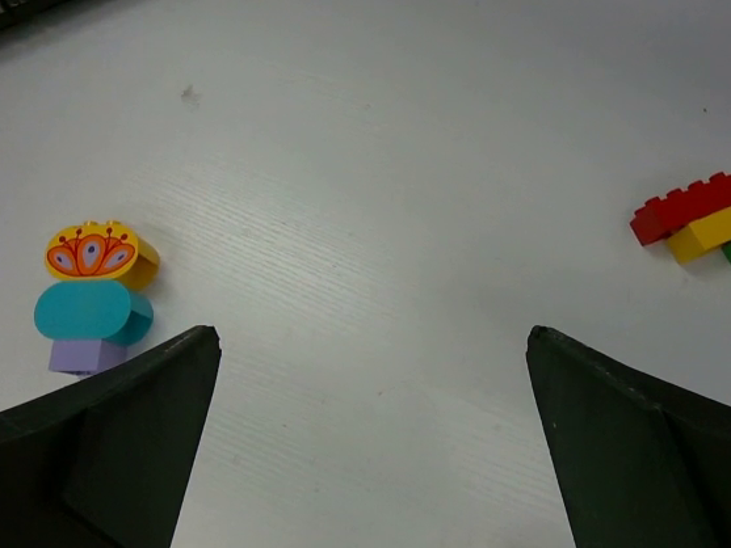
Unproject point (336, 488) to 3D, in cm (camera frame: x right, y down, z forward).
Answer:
(-1.7, 12.9, 31.3)

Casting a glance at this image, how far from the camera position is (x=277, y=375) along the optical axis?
1.098 ft

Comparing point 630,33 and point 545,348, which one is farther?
point 630,33

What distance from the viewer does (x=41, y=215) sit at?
37.8cm

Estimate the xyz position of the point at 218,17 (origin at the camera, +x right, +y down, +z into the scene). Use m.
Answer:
(-0.122, -0.212, 0.423)

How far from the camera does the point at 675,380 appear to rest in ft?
1.05

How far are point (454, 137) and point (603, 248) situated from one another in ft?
0.43

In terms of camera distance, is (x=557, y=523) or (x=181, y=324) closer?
(x=557, y=523)

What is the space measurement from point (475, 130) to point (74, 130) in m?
0.31

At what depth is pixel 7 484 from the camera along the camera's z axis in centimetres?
6.7

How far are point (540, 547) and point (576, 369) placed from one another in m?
0.24

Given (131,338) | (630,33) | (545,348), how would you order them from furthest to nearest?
(630,33) → (131,338) → (545,348)

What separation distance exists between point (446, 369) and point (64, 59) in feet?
1.28

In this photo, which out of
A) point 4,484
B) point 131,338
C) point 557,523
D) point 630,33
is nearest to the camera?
point 4,484

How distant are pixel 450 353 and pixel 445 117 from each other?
175 millimetres

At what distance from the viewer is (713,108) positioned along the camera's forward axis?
374mm

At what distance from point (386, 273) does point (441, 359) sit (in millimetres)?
68

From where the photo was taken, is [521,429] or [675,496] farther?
[521,429]

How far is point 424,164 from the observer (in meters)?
0.37

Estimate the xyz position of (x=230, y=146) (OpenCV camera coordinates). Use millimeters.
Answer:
(-101, -96, 386)

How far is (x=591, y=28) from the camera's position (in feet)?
1.31

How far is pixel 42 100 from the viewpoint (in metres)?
0.41

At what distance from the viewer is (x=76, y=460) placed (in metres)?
0.08
